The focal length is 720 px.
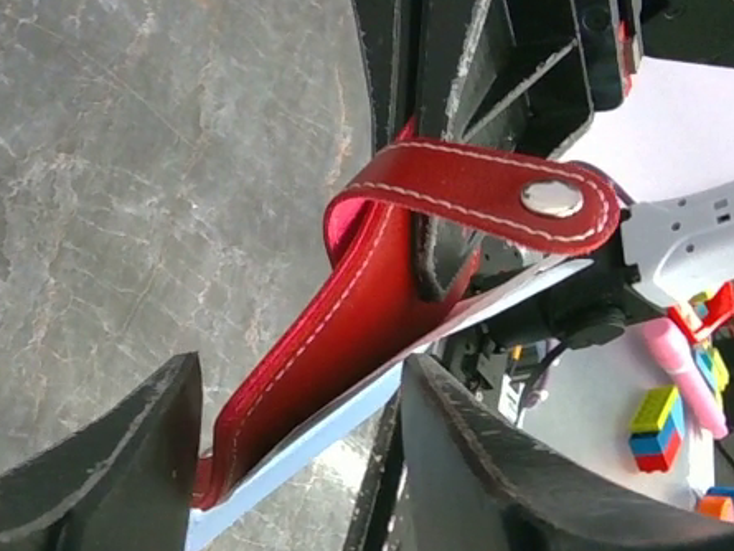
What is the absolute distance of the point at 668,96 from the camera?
2.545 feet

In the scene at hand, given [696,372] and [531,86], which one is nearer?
[531,86]

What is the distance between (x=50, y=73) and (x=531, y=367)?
18.69 inches

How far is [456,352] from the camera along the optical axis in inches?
22.38

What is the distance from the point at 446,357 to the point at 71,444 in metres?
0.49

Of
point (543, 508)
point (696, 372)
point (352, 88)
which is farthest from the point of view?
point (696, 372)

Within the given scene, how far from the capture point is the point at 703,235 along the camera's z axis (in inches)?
18.86

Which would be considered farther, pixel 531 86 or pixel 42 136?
pixel 42 136

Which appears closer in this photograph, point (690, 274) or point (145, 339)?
point (145, 339)

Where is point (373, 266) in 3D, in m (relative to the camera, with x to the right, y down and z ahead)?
(0.001, -0.002, 0.143)

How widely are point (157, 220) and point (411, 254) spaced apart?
0.26 metres

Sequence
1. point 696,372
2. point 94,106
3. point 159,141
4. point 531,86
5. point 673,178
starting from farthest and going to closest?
point 696,372, point 673,178, point 159,141, point 94,106, point 531,86

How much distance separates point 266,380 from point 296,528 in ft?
1.03

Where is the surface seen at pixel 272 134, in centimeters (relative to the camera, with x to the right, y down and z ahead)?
(-6.4, -9.5, 48.0)

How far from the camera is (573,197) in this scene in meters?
0.12

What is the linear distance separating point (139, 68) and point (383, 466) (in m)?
0.30

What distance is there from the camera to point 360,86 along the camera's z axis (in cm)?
57.8

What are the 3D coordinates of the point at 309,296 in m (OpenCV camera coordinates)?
(-0.039, 0.013, 0.467)

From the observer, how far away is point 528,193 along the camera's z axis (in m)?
0.12

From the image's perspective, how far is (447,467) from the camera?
0.334 ft

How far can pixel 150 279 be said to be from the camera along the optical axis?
1.222 ft

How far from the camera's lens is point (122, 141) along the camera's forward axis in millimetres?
381

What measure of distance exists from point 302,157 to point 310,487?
22.1 cm
